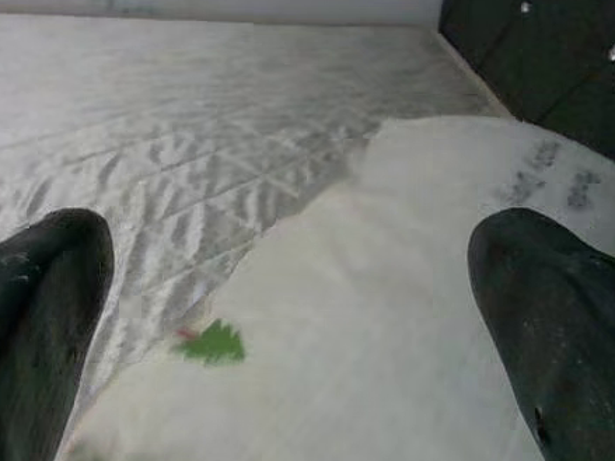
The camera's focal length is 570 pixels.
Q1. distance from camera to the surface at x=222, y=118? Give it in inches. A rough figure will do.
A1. It's roughly 35 in from the lens.

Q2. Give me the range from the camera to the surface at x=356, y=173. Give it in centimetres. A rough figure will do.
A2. 52 cm, roughly.

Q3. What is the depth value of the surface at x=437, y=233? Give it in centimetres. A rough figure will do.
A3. About 40 cm.

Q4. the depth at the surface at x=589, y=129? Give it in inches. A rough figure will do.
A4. The surface at x=589, y=129 sits about 30 in away.

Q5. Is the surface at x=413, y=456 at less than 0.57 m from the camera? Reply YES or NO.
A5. YES.

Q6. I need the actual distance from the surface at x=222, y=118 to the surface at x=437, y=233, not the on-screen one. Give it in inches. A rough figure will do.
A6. Roughly 22 in.

